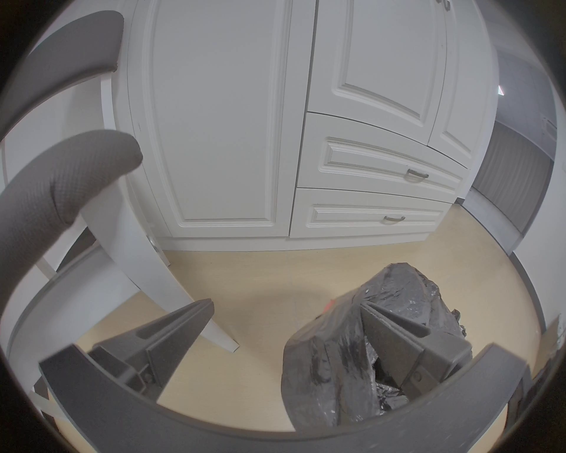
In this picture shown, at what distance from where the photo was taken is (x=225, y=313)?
374 millimetres

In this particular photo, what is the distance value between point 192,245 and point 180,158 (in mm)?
313

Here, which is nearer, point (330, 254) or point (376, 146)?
point (376, 146)

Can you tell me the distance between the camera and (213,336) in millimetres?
189

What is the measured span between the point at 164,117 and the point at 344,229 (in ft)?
1.970

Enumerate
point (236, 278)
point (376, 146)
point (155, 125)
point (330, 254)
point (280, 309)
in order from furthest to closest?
point (330, 254), point (236, 278), point (280, 309), point (376, 146), point (155, 125)

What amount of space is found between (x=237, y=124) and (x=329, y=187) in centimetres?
27.7

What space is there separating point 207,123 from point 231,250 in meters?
0.408

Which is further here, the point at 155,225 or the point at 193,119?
the point at 155,225

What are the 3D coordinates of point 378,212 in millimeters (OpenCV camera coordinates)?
(335, -51, 479)

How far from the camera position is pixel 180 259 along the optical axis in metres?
0.489

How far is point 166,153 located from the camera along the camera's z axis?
11.34 inches

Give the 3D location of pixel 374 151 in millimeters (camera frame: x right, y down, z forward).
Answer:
(240, -197, 335)

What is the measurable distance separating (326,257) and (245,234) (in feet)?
1.015

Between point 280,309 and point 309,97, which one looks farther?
point 280,309

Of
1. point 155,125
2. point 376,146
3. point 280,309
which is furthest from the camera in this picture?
point 280,309

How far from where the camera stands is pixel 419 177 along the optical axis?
386mm

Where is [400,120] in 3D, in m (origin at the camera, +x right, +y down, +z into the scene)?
(0.305, -0.273, 0.279)

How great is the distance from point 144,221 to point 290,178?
43.4 cm

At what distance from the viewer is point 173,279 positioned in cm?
10.0

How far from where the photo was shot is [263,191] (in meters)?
0.391

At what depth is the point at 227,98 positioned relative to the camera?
23.7 centimetres

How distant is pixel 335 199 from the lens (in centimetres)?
42.7
